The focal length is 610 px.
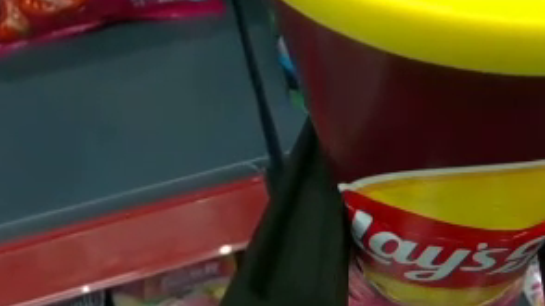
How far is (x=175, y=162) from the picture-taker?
361 millimetres

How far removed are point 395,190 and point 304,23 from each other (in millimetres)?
25

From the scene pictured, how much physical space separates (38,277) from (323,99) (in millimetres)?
317

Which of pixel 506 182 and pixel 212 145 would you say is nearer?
pixel 506 182

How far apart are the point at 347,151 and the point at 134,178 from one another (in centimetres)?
29.2

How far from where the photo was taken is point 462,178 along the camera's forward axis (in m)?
0.069

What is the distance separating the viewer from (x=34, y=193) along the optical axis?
365mm

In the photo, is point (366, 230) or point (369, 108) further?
point (366, 230)

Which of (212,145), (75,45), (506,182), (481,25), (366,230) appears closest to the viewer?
(481,25)

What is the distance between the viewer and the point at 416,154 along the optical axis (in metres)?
0.068

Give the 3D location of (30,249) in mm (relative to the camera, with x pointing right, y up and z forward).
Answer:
(-123, -50, 349)

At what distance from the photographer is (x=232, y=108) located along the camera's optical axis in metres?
0.387

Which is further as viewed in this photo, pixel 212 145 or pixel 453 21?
pixel 212 145

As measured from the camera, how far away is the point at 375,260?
0.306 feet

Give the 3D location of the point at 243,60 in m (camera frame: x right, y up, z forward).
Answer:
(-0.017, 0.062, 0.420)

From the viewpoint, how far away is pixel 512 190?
7.0 centimetres

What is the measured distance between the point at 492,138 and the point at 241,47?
37.9cm

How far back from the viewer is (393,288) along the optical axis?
0.098m

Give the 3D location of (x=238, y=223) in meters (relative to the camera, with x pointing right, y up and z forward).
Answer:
(-0.017, -0.039, 0.347)

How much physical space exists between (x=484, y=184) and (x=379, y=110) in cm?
1.6

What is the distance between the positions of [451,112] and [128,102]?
370 mm

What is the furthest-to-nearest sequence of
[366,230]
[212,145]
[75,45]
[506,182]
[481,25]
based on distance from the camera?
[75,45], [212,145], [366,230], [506,182], [481,25]

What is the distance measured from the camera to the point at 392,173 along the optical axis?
2.88 inches
